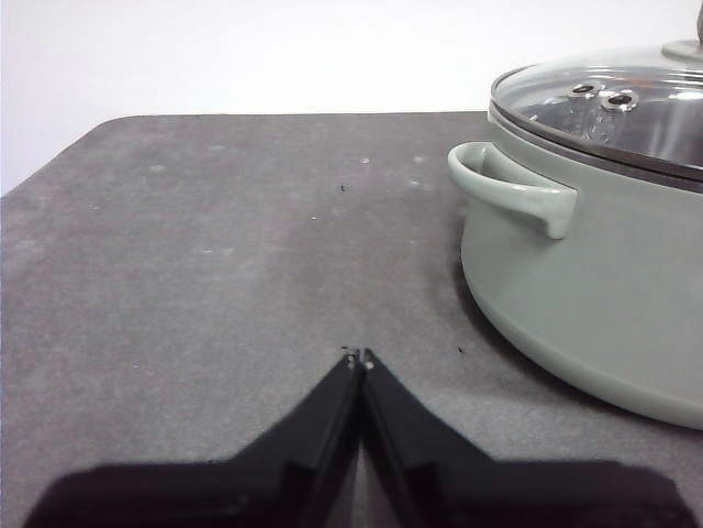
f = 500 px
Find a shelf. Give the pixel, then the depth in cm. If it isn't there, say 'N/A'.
N/A

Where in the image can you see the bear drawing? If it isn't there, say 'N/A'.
N/A

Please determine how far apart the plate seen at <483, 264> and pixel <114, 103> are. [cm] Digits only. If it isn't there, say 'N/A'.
N/A

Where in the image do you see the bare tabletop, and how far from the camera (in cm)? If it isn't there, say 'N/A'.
<220, 253>, 41 centimeters

